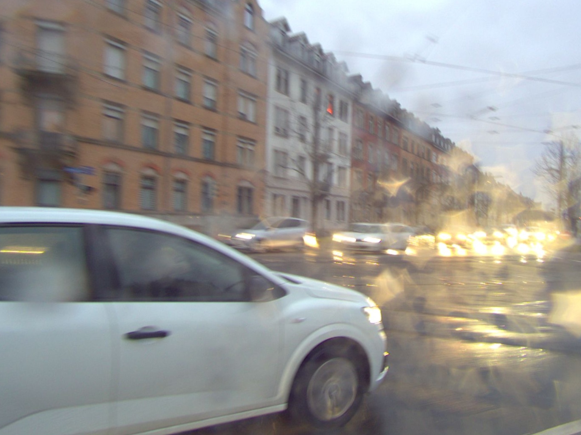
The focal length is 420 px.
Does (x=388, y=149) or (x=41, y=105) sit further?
(x=388, y=149)

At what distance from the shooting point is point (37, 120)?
2135 centimetres

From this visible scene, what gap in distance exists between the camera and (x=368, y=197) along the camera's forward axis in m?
51.0

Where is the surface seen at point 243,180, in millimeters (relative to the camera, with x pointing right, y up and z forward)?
(-3570, 2754, 32059)

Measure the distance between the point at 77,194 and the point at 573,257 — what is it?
28755 mm

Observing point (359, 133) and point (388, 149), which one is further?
point (388, 149)

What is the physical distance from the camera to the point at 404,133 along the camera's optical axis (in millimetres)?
61455

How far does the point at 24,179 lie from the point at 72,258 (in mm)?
22096

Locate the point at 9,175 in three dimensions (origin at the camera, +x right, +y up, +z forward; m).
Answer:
(-13.71, 1.97, 20.99)

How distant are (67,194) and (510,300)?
68.5 ft

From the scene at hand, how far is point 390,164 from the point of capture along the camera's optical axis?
57.6 metres

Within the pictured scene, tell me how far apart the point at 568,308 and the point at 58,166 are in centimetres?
3093

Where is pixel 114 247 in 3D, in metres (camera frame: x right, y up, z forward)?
(-1.02, -0.16, 2.47)

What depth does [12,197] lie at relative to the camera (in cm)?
2104

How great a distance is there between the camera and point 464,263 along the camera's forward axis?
552 inches

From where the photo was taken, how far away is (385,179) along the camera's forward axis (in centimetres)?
5584

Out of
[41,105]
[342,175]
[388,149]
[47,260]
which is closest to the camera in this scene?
[47,260]

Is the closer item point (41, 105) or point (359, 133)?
point (41, 105)

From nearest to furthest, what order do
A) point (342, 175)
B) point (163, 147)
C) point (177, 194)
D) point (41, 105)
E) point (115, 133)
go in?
point (41, 105), point (115, 133), point (163, 147), point (177, 194), point (342, 175)

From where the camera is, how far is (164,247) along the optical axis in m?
2.54

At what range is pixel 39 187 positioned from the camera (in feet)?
71.0

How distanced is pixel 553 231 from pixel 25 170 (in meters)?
31.0

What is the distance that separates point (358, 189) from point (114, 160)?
101 feet
